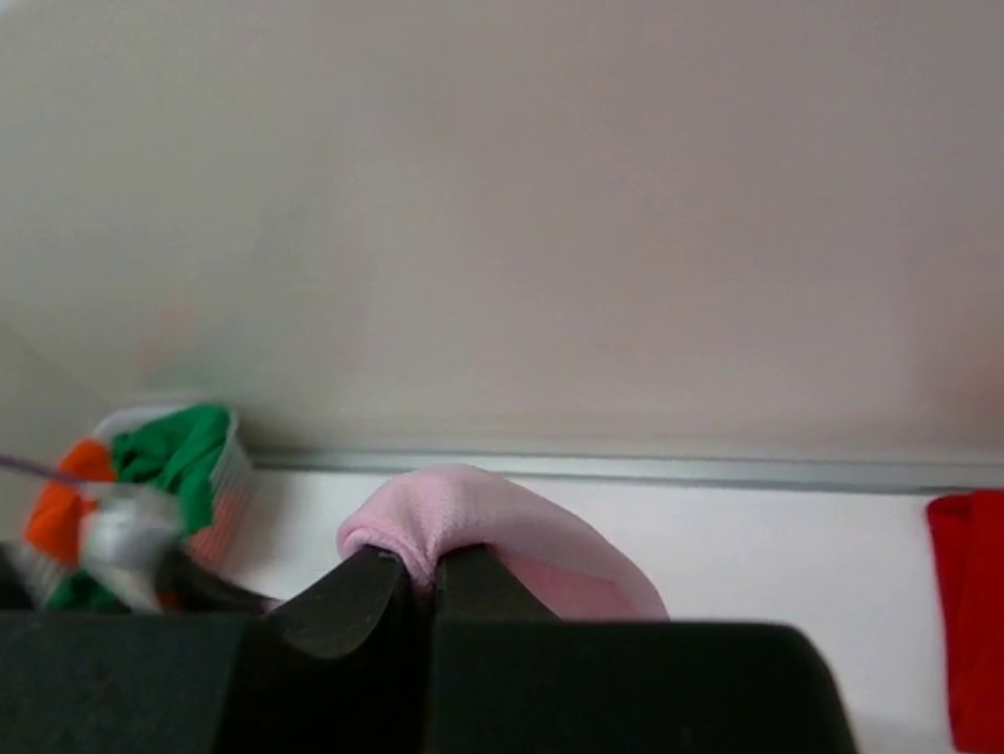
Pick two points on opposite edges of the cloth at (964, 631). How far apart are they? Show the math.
True size ≈ 19.0 cm
Endpoints: (964, 496), (964, 751)
Size in pixels = 751 - 496 = 255 px
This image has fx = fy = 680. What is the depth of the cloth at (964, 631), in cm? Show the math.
Depth = focal length * true size / size in pixels = 680 * 19.0 / 255 = 50.7 cm
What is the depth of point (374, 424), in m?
0.79
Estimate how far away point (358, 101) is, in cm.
42.1
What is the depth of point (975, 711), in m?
0.46
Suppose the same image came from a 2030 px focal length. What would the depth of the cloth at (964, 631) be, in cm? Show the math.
Depth = focal length * true size / size in pixels = 2030 * 19.0 / 255 = 151.3 cm
